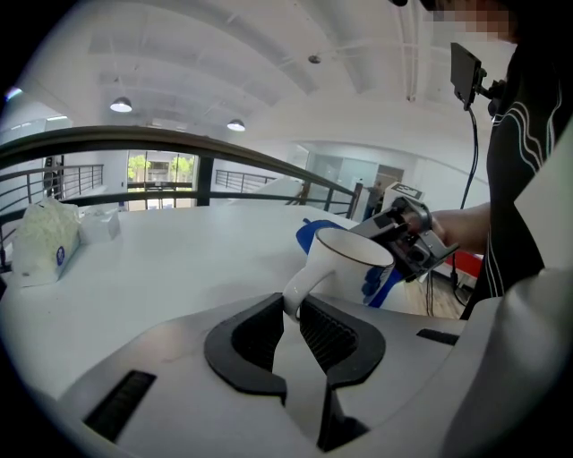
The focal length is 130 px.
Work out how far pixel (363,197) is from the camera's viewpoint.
Roughly 4156 mm from the viewpoint.
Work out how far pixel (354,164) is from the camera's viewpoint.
Roughly 4242 mm from the viewpoint.
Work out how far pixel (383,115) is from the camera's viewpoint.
Roughly 2077 mm from the viewpoint.
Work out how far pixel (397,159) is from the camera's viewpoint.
Roughly 3187 mm from the viewpoint.
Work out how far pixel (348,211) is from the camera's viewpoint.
Roughly 3007 mm from the viewpoint.
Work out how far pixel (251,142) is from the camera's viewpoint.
Roughly 4397 mm from the viewpoint.
